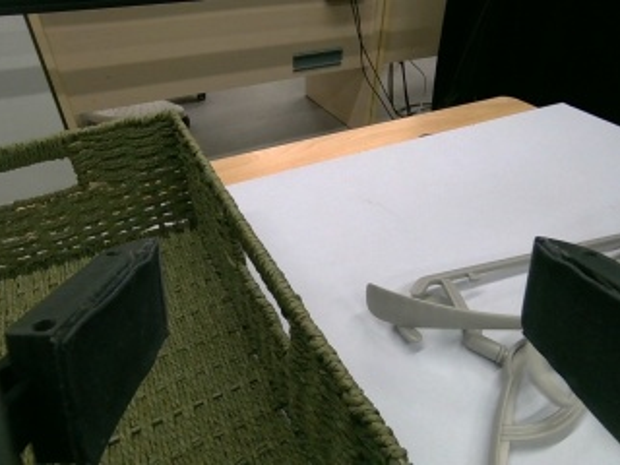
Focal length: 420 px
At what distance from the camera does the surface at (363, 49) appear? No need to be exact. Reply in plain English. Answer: Depth: 1.6 metres.
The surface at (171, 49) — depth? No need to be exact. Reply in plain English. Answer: About 1.3 metres.
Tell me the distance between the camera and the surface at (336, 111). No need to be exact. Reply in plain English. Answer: Somewhere near 2.0 metres.
